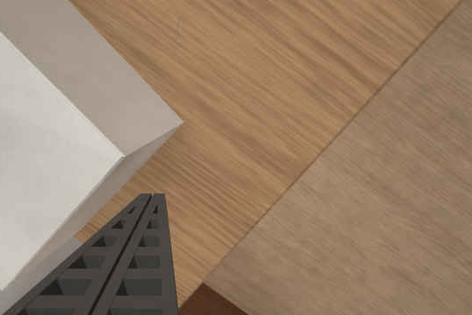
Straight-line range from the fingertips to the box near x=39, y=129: five centimetres.
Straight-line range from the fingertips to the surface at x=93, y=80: five centimetres.
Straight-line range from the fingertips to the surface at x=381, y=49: eleven centimetres.
